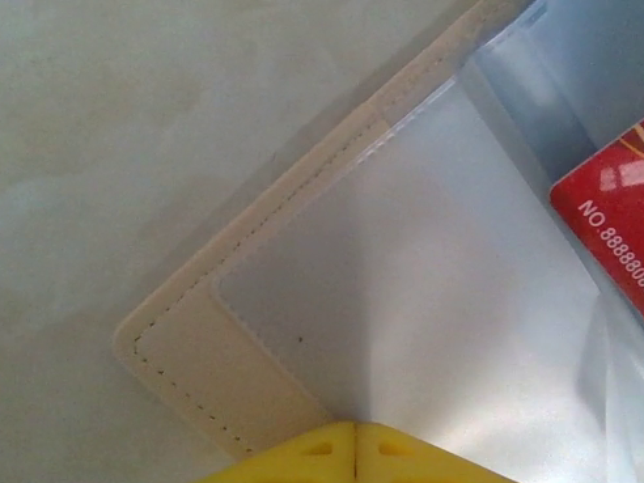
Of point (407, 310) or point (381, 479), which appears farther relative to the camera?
point (407, 310)

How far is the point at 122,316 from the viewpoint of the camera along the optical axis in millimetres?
84

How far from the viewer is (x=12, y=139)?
7.8 centimetres

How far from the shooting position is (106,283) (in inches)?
3.26

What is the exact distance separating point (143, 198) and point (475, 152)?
0.06 m

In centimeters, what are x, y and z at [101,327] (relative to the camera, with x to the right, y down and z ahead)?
(-3.5, 1.4, 8.3)

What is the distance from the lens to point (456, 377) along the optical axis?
10.0 centimetres

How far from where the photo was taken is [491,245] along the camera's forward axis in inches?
3.90

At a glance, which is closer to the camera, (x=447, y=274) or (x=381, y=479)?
(x=381, y=479)

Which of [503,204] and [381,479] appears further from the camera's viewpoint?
[503,204]

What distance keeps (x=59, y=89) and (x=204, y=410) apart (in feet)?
0.18

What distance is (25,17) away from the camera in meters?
0.08

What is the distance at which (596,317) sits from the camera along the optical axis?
0.348 feet

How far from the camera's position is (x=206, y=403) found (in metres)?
0.09

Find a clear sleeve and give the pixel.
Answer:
(437, 337)

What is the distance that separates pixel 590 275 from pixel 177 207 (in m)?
0.08

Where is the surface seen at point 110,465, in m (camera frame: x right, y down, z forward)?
(-0.035, 0.037, 0.085)

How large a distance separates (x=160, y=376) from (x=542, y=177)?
0.08 m
